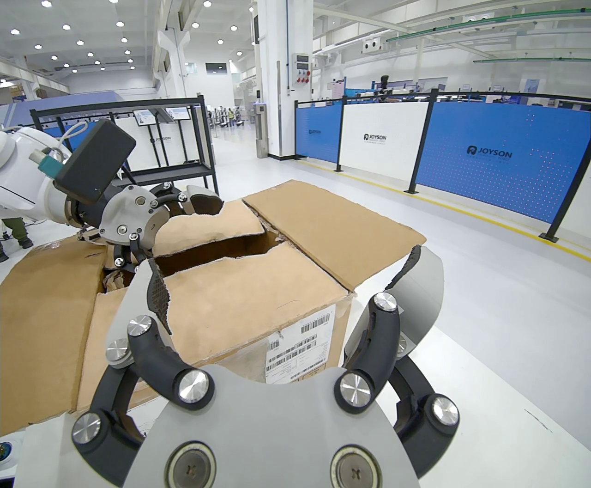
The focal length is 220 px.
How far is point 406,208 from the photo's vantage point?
2.263 m

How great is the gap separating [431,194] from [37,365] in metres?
3.195

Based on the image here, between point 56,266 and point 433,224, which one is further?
point 433,224

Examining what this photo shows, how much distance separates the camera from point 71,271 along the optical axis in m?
0.272

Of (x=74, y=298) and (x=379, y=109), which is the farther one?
(x=379, y=109)

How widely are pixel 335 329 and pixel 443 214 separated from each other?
2471 millimetres

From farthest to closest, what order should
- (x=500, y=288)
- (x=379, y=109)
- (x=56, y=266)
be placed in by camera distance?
(x=379, y=109)
(x=500, y=288)
(x=56, y=266)

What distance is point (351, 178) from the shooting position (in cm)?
321.5

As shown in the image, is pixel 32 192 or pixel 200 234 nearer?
pixel 32 192

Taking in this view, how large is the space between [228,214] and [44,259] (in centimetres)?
25.6

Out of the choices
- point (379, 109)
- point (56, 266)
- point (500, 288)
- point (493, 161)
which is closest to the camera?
point (56, 266)

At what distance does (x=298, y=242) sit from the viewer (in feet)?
0.960

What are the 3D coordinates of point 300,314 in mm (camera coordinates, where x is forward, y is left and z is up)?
(205, -18, -68)

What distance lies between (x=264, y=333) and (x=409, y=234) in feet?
0.687

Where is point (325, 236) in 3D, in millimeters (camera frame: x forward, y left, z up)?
(294, -58, 5)

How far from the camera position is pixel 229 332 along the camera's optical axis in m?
0.194

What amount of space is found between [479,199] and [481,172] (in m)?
0.265

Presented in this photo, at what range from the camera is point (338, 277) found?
0.228 meters

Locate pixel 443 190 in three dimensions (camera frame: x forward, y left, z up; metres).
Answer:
(2.388, -1.828, 0.569)

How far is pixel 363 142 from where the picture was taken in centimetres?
316.4

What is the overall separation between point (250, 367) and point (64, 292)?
0.725ft

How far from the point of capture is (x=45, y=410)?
0.142m

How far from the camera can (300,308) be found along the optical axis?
209mm
